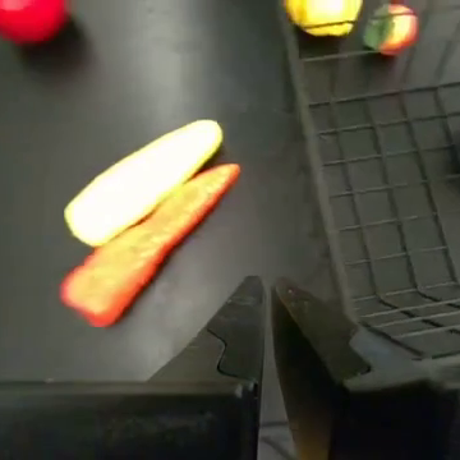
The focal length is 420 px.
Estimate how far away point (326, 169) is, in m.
0.310
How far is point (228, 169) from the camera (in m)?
0.294
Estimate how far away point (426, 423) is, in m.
0.038
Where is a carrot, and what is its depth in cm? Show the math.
Pixel: (102, 286)
Edge pixels: (80, 312), (194, 178)
Size in the image = sqrt((194 - 80)**2 + (312 - 178)**2) = 176 px
Actual size ~ 11.3 cm
Distance from the camera = focal length * actual size / size in the image = 420 * 11.3 / 176 = 27.0 cm
